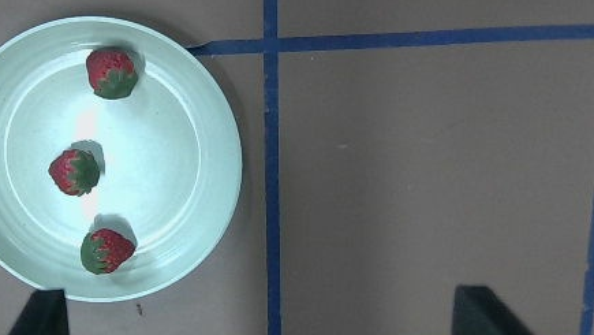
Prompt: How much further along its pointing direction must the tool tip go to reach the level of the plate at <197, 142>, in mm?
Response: That'd be 287 millimetres.

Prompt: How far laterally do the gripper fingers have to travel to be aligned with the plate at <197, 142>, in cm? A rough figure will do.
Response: Roughly 3 centimetres to the left for the plate at <197, 142>.

